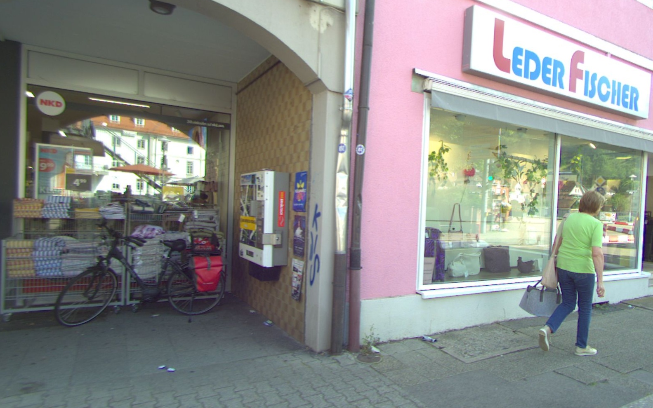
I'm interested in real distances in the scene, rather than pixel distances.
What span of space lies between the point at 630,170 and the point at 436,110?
454cm

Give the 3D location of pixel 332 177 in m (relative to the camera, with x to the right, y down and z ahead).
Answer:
(0.06, -0.24, 3.87)

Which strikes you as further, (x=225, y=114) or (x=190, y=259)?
(x=225, y=114)

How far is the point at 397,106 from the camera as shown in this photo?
4.36 metres

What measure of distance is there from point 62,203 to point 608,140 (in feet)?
25.4

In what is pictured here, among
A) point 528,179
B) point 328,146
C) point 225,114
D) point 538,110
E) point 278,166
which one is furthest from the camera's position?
point 225,114

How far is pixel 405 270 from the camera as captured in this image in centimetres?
446

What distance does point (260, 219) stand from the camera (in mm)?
4449

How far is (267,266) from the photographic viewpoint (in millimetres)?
4651

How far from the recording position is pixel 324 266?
3.94m

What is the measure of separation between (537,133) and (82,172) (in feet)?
20.7

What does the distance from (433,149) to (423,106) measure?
1.45m

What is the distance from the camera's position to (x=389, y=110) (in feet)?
14.2

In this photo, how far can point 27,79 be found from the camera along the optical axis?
535 centimetres

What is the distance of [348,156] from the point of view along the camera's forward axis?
4.05 meters

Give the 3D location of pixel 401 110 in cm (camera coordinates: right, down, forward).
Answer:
(82, -98, 438)

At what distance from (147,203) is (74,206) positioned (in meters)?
0.94

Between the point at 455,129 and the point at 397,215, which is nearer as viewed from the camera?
the point at 397,215

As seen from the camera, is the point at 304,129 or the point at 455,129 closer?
the point at 304,129

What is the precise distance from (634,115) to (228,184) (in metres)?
6.71

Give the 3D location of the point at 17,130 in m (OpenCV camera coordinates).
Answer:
(-3.87, -0.89, 5.29)

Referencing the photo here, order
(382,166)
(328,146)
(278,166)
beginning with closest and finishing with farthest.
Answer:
(328,146) → (382,166) → (278,166)

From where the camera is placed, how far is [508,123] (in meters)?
5.41
